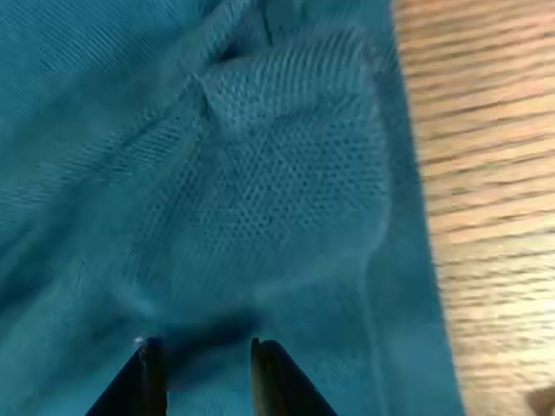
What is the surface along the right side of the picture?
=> Light brown wood-grain surface
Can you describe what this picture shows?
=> A rumpled teal piece of fabric lies on a wood-grain surface, with two dark gripper tips reaching in from the bottom edge.
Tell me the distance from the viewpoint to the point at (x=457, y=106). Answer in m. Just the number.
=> 0.095
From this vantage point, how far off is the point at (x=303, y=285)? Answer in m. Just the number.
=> 0.110
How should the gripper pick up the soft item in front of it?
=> Pinch a raised fold gently
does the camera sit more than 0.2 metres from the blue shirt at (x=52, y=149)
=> No
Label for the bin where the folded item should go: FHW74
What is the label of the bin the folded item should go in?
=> The bin's label is FHW74.
